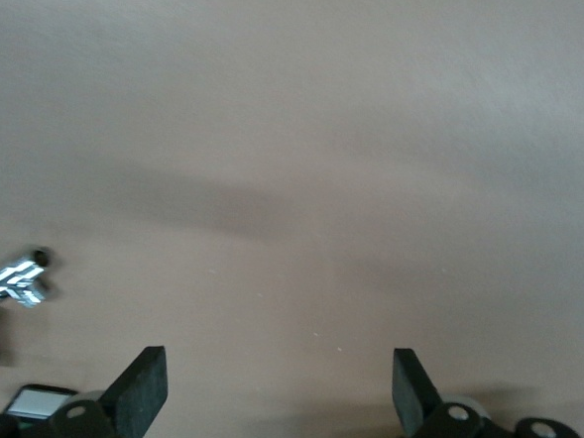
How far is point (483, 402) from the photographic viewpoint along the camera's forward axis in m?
0.35

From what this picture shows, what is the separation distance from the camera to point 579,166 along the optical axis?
0.27 m

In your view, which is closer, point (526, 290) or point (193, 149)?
point (193, 149)

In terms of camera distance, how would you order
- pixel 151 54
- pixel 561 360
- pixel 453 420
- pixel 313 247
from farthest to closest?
pixel 561 360 > pixel 313 247 > pixel 151 54 > pixel 453 420

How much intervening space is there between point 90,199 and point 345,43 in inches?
8.24

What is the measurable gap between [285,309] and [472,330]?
16.0cm

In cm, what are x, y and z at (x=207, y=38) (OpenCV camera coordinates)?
(-5.3, -11.3, 24.3)

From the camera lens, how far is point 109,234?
29.4 cm

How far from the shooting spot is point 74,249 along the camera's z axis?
29.9cm

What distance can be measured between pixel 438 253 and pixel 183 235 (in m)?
0.20

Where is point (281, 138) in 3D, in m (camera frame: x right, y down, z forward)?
(-0.007, -0.055, 0.264)

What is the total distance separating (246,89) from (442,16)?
131 millimetres

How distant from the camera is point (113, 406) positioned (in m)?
0.11

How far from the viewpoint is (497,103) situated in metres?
0.25

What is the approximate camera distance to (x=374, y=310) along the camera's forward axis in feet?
1.03

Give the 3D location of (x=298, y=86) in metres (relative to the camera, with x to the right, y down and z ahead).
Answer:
(0.005, -0.086, 0.252)

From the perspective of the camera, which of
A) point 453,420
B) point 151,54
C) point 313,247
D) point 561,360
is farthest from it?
point 561,360

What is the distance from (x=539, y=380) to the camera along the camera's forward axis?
1.105 feet

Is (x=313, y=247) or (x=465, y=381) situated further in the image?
(x=465, y=381)

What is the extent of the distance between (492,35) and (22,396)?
46.4cm

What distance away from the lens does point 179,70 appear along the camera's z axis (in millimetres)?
250

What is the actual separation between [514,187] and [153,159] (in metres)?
0.26

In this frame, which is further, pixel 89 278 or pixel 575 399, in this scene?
pixel 575 399
